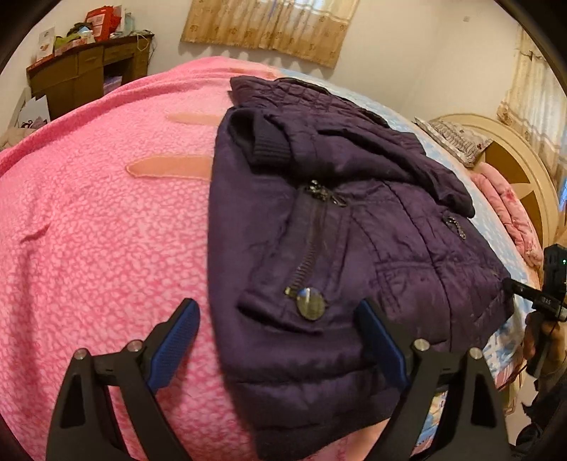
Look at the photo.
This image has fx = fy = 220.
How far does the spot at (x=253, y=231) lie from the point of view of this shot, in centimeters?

~13.1 cm.

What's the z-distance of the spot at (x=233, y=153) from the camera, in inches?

~6.8 in.

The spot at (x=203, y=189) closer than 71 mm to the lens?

No.

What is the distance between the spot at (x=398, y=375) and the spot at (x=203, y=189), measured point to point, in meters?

~0.174 m.

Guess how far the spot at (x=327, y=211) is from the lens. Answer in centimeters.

~15.0 cm.

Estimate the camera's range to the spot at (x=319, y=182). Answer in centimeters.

~17.9 cm.

